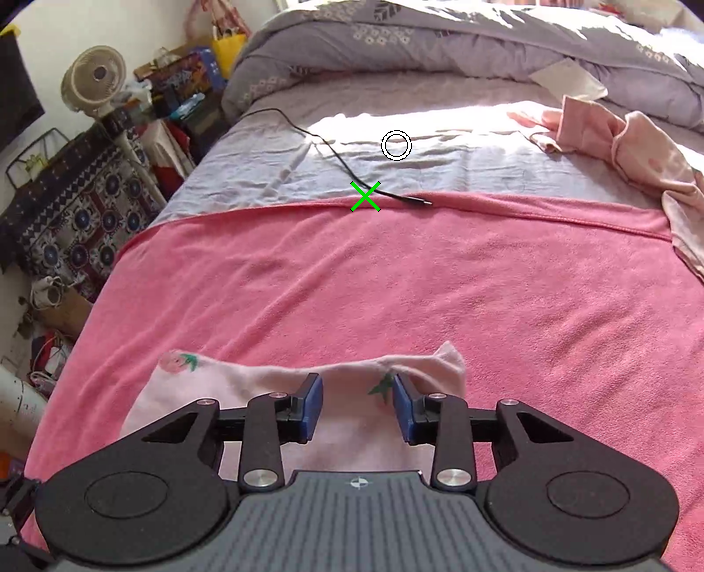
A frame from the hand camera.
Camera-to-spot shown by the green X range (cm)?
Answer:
34.4
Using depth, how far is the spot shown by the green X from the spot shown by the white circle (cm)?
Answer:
14.5
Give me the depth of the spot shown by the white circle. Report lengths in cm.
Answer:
42.9
